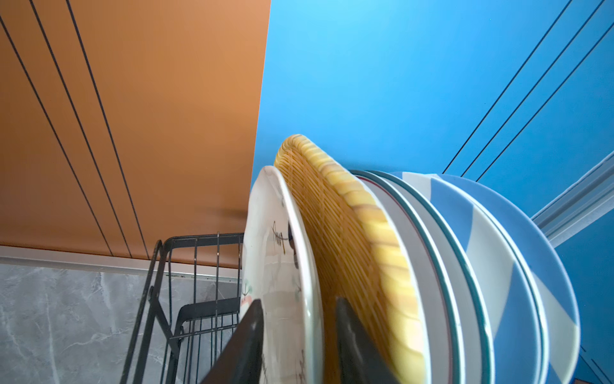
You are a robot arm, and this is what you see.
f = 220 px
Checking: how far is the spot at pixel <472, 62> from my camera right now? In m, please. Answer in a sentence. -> It's about 0.271 metres away.
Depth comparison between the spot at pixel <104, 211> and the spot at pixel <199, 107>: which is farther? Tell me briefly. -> The spot at pixel <104, 211>.
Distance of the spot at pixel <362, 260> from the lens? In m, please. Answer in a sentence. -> That's 0.083 metres.
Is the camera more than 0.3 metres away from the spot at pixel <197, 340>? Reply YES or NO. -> YES
